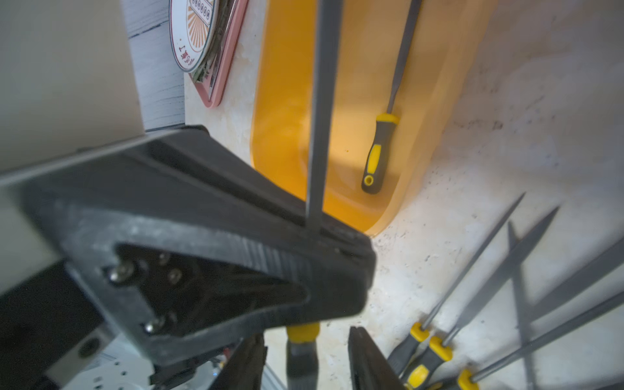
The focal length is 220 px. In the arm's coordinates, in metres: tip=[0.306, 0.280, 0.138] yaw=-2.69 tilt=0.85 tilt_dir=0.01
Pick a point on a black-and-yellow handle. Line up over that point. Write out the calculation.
Black-and-yellow handle: pixel (375, 167)
Where the gripper would land: (418, 255)
Error right in the image ≈ -0.036 m
Error up in the image ≈ 0.068 m
Image right, in the arm's axes = (cos(yaw), sin(yaw)) = (cos(-2.69), sin(-2.69)) = (-0.900, -0.436)
Image up, in the arm's axes = (-sin(yaw), cos(yaw)) = (0.436, -0.900)
Move = error right * image right + error up * image up = -0.036 * (-0.900, -0.436) + 0.068 * (0.436, -0.900) = (0.062, -0.046) m
Target = tip + move = (0.306, 0.280) + (0.062, -0.046) = (0.368, 0.234) m
Distance to move = sqrt(0.062^2 + (-0.046)^2) = 0.077 m
Lined up to begin with (within 0.02 m)? 0.077 >= 0.02, so no
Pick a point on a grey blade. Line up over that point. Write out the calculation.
Grey blade: pixel (521, 252)
Where the gripper would land: (418, 255)
Error right in the image ≈ 0.060 m
Error up in the image ≈ 0.018 m
Image right, in the arm's axes = (cos(yaw), sin(yaw)) = (cos(-2.69), sin(-2.69)) = (-0.900, -0.436)
Image up, in the arm's axes = (-sin(yaw), cos(yaw)) = (0.436, -0.900)
Move = error right * image right + error up * image up = 0.060 * (-0.900, -0.436) + 0.018 * (0.436, -0.900) = (-0.046, -0.042) m
Target = tip + move = (0.306, 0.280) + (-0.046, -0.042) = (0.260, 0.238) m
Distance to move = sqrt((-0.046)^2 + (-0.042)^2) = 0.062 m
Lined up to begin with (within 0.02 m)? 0.062 >= 0.02, so no
